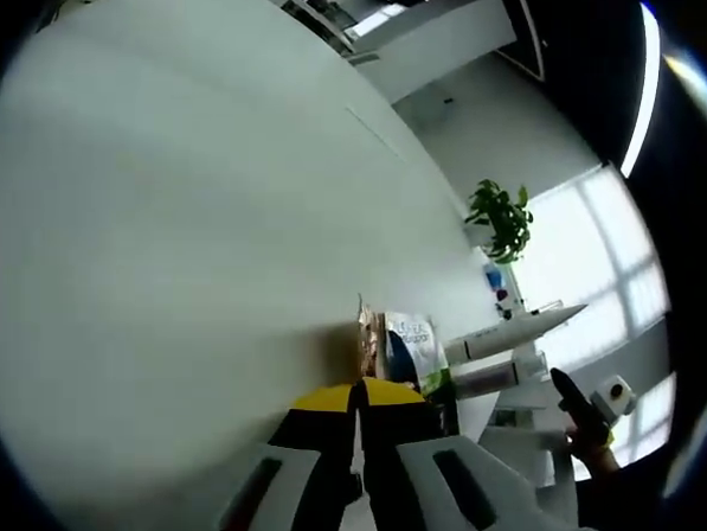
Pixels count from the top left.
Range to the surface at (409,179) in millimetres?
497 mm.

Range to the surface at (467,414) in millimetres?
283 mm.

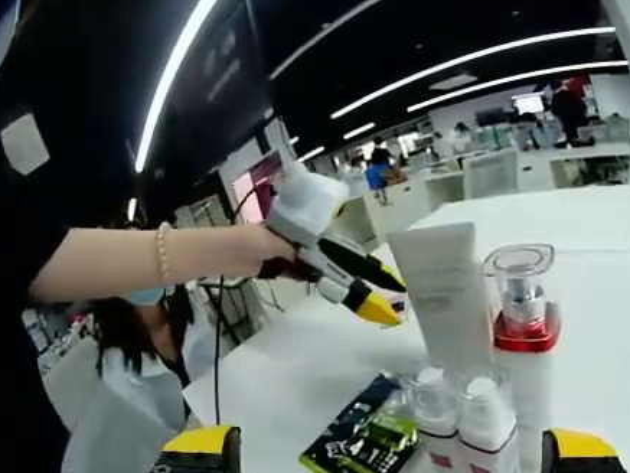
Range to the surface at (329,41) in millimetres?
3145 mm.

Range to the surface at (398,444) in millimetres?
215 mm.

